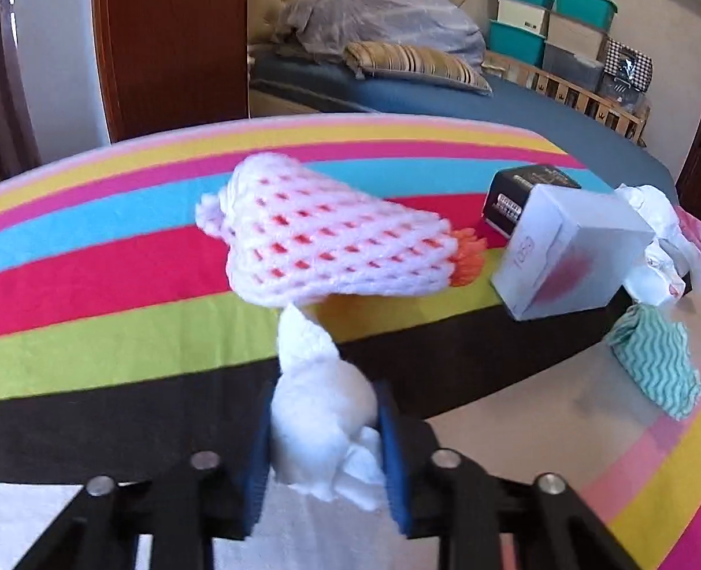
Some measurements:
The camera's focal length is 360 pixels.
The picture puts the surface at [121, 74] at a depth of 41.8 cm.
The distance between the camera and the surface at [35, 415] comes out to 10.6 cm.
By my estimate, the surface at [298, 80] is 135.4 cm from the camera.
